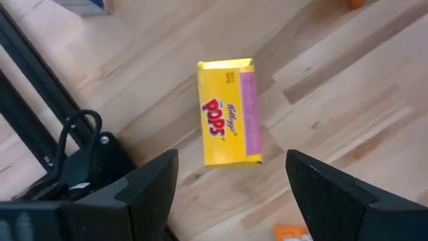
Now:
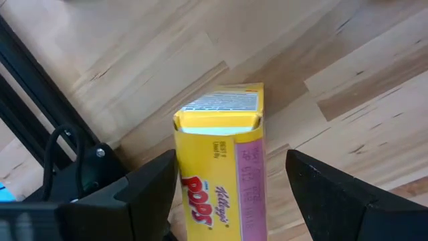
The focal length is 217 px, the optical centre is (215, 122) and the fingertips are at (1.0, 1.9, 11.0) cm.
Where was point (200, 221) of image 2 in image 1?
[216, 134]
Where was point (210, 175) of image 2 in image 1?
[224, 97]
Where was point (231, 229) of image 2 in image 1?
[238, 136]
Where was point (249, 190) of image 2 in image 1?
[248, 106]
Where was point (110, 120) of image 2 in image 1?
[113, 113]
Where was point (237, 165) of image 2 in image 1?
[241, 88]
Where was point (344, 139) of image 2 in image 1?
[304, 118]
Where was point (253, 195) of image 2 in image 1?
[253, 112]
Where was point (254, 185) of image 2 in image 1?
[251, 103]
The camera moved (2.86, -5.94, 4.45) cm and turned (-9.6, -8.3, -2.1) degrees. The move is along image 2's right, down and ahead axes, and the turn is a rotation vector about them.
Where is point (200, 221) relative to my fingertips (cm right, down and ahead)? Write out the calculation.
Match in image 1: (216, 134)
Lens distortion: small
Corrected for the turn = (216, 134) rotated by (9.6, 8.3, 2.1) degrees = (248, 98)
Parallax in y = 98 - 221 = -123 px
Pixels from centre = 98 - 122 = -24 px
Depth = (focal length * move down - pixels from centre * move ahead) / parallax = (217 * (-5.94) - (-24) * 4.45) / (-123) = (-1288.98 - (-106.8)) / (-123) = -1182.18 / (-123) = 9.6 cm
Right of the camera = (x - centre x) * depth / focal length = (200 - 215) * 9.6 / 217 = -0.7 cm
Down from the camera = (y - centre y) * depth / focal length = (221 - 122) * 9.6 / 217 = 4.4 cm
From the fingertips = (right, down, depth) - fingertips = (-0.7, 4.4, 9.6) - (1.0, 1.9, 11.0) = (-1.7, 2.5, -1.4) cm
Is that point where the fingertips would close? no
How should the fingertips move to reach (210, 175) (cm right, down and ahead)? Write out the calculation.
Match in image 1: (224, 97)
Lens distortion: small
Corrected for the turn = (224, 97) rotated by (9.6, 8.3, 2.1) degrees = (259, 59)
Parallax in y = 59 - 175 = -116 px
Pixels from centre = 59 - 122 = -63 px
Depth = (focal length * move down - pixels from centre * move ahead) / parallax = (217 * (-5.94) - (-63) * 4.45) / (-116) = (-1288.98 - (-280.35)) / (-116) = -1008.63 / (-116) = 8.7 cm
Right of the camera = (x - centre x) * depth / focal length = (210 - 215) * 8.7 / 217 = -0.2 cm
Down from the camera = (y - centre y) * depth / focal length = (175 - 122) * 8.7 / 217 = 2.1 cm
From the fingertips = (right, down, depth) - fingertips = (-0.2, 2.1, 8.7) - (1.0, 1.9, 11.0) = (-1.2, 0.2, -2.3) cm
Is that point where the fingertips would close? yes
